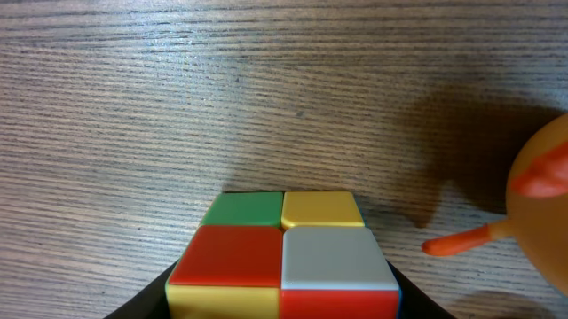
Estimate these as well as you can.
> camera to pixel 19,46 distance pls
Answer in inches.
approximately 4.0 in
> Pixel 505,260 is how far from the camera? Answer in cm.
approximately 11.0 cm
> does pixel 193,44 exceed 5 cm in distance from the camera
yes
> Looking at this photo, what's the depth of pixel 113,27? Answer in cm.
approximately 9.7 cm
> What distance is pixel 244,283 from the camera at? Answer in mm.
approximately 61 mm
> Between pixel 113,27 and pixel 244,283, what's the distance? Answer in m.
approximately 0.094 m
